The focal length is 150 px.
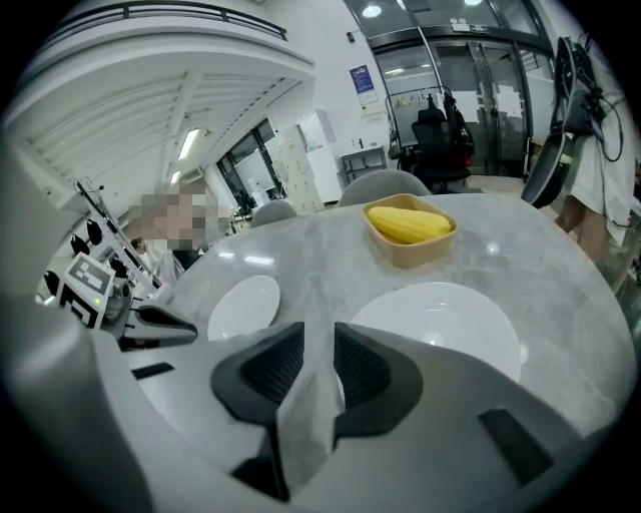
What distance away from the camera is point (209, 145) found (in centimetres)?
335.9

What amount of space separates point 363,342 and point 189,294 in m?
0.533

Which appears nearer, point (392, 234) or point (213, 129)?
point (392, 234)

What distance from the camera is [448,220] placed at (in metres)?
0.184

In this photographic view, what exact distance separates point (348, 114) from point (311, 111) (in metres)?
0.644

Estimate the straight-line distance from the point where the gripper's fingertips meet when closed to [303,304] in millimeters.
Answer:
116

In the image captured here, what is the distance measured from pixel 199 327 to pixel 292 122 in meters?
3.706

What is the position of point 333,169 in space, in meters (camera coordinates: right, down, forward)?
(0.236, -1.495, 2.570)

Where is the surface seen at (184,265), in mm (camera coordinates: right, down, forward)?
(-908, 92, 814)

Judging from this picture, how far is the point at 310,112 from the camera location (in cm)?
213.6

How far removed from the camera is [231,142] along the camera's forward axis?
11.747ft

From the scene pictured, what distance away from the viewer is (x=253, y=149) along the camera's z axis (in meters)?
3.616

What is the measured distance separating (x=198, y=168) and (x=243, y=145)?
2134mm

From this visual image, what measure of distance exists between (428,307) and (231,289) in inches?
14.54

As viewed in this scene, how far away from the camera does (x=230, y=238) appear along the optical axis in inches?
25.78

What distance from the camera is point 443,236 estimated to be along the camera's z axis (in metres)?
0.161

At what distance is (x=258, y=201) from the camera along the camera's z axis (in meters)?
4.105

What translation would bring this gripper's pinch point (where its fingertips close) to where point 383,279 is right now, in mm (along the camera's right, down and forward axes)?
(96, -14, 97)

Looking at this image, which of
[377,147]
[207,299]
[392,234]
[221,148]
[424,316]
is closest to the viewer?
[424,316]

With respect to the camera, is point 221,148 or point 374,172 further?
point 221,148

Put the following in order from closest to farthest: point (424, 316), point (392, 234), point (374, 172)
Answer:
point (424, 316)
point (392, 234)
point (374, 172)

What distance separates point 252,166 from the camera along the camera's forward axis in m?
3.920

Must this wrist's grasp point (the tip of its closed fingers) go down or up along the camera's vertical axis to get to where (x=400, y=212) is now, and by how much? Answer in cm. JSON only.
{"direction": "up", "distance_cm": 11.7}

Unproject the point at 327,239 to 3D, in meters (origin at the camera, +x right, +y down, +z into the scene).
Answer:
(0.015, -0.026, 0.338)

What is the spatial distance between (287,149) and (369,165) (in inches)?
64.95

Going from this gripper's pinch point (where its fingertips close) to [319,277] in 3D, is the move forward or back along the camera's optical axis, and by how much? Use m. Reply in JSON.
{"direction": "forward", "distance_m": 0.146}

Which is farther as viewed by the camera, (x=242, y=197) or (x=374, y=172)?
(x=242, y=197)
